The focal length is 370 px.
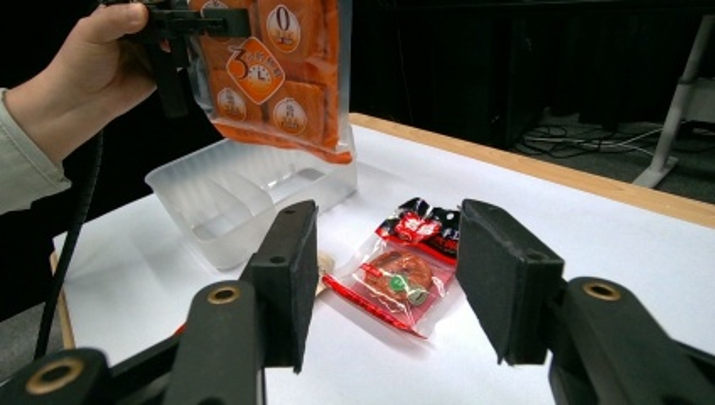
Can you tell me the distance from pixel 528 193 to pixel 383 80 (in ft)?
4.185

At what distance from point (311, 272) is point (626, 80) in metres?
2.248

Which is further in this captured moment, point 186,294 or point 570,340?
point 186,294

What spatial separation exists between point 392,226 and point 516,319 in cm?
32.2

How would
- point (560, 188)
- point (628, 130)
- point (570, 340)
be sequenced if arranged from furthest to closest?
point (628, 130), point (560, 188), point (570, 340)

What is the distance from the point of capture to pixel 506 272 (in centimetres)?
7.6

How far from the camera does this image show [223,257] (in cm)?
39.3

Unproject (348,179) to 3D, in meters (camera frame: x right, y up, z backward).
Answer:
(-0.011, 0.030, -0.479)

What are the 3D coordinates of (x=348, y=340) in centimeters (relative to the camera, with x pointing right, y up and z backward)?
(-0.7, -11.6, -31.0)

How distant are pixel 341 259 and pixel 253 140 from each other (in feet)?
0.517

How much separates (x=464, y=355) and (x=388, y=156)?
0.356 m

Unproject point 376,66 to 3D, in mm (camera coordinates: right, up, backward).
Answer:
(85, 580, -1565)

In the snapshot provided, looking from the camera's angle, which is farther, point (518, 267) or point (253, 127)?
point (253, 127)

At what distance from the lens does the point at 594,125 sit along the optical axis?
1.964 metres

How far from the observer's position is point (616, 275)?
32.0 cm

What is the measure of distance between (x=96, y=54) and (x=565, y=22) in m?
2.108

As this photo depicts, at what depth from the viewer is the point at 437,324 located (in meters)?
0.308

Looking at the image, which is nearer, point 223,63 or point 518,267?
point 518,267

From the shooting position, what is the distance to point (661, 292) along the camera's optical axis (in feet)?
0.980

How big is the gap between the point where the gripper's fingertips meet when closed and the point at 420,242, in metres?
0.268

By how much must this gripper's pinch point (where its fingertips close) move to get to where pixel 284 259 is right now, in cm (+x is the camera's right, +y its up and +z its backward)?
(-2.3, -0.5, 3.9)

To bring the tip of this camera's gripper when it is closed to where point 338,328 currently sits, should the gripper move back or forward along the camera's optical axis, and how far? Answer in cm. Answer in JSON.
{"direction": "forward", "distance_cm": 20.8}

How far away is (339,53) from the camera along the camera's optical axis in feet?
1.017

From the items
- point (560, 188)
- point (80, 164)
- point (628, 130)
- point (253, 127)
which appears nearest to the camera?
point (253, 127)

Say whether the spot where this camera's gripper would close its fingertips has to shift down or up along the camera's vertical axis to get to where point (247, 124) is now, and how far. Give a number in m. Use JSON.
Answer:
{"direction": "up", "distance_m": 0.088}

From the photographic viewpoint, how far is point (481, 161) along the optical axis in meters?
0.543

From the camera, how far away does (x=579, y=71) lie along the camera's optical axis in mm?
1912
